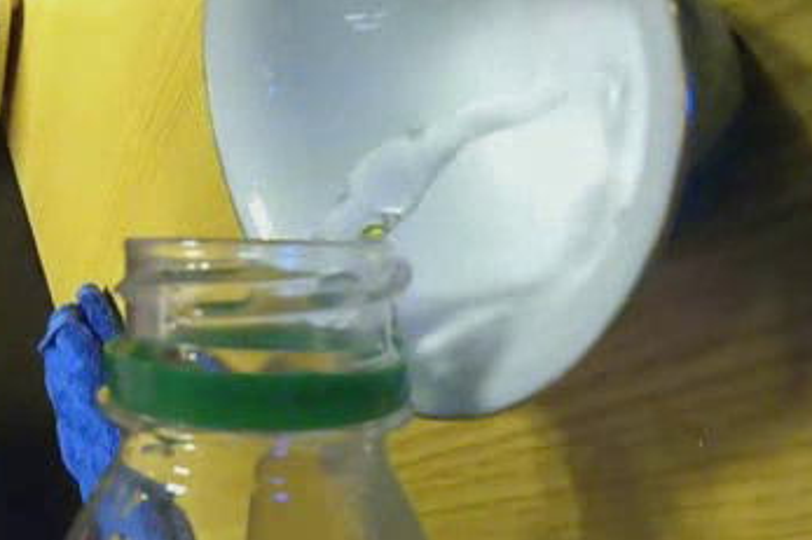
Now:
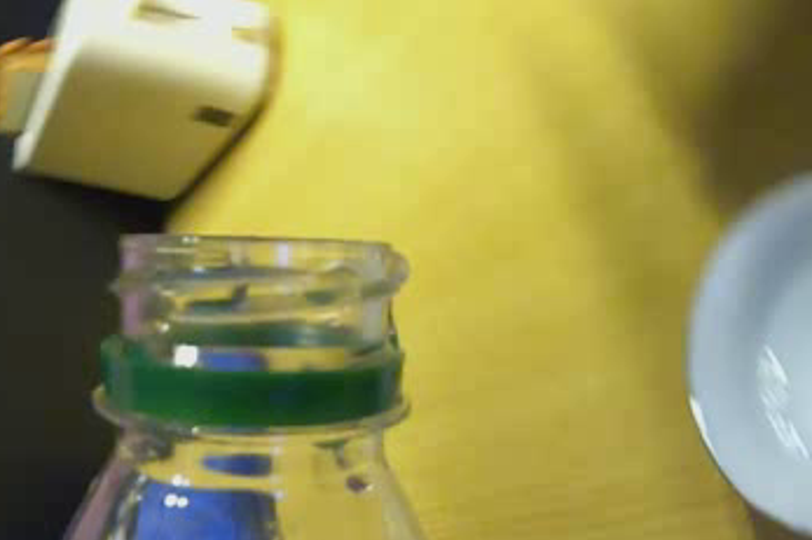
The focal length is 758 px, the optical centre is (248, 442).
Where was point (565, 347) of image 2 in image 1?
hidden
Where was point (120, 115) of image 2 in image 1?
out of view
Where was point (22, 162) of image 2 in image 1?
out of view
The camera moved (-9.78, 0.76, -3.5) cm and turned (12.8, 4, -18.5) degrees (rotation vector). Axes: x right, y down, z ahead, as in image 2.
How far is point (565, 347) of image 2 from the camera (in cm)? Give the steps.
Same point in image 1: hidden, so can't triangulate
Depth by eye ≈ 25.7 cm
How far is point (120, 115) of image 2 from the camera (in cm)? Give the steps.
Same point in image 1: out of view, so can't triangulate
Depth by eye ≈ 49.7 cm
